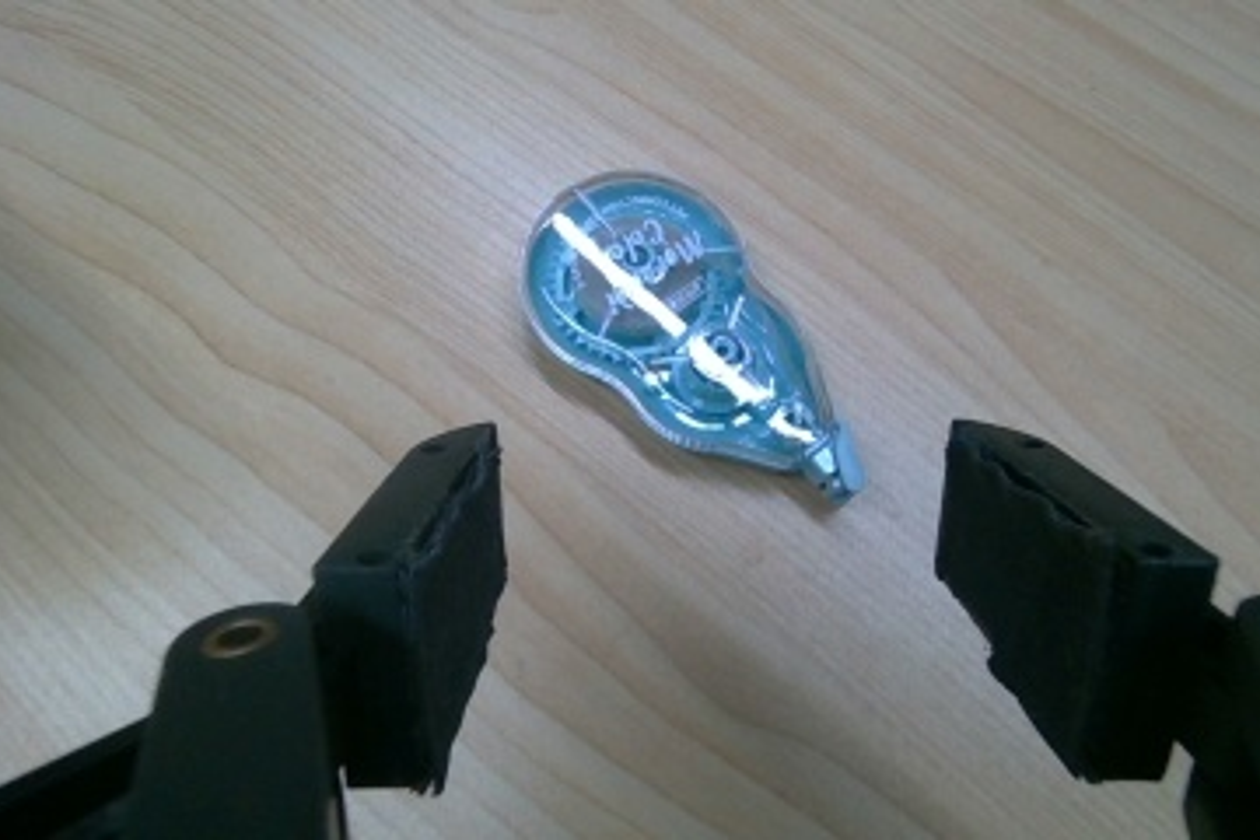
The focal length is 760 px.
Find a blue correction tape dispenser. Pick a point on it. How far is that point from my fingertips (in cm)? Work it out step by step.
Where the fingertips would meet: at (717, 463), depth: about 11.2 cm
Blue correction tape dispenser: at (656, 313), depth: about 16.6 cm
Forward = object depth - fingertip depth = 16.6 - 11.2 = 5.4 cm
Right of the fingertips: about -0.9 cm
Down from the fingertips: about -3.0 cm
Distance = sqrt(forward^2 + right^2 + down^2) = sqrt(5.4^2 + (-0.9)^2 + (-3.0)^2) = 6.2 cm
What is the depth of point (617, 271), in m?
0.17
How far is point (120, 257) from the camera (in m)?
0.18
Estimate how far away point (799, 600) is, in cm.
15.9
